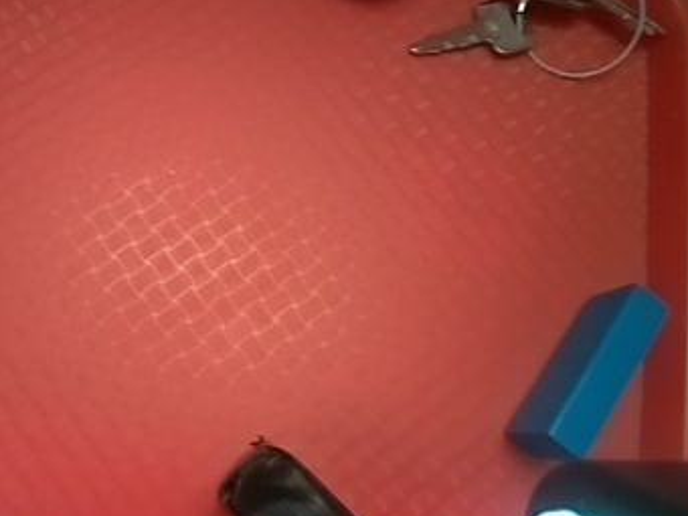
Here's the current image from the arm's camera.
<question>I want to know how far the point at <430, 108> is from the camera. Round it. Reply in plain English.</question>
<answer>The point at <430, 108> appears at a camera distance of 27 centimeters.</answer>
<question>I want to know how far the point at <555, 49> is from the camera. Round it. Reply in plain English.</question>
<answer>The point at <555, 49> appears at a camera distance of 29 centimeters.</answer>
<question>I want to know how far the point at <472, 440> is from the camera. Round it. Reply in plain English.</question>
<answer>The point at <472, 440> appears at a camera distance of 24 centimeters.</answer>
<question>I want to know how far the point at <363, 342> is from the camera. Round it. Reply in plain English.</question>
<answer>The point at <363, 342> appears at a camera distance of 24 centimeters.</answer>
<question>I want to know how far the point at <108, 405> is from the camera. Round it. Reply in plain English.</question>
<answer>The point at <108, 405> appears at a camera distance of 22 centimeters.</answer>
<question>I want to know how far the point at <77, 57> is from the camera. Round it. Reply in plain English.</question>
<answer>The point at <77, 57> appears at a camera distance of 25 centimeters.</answer>
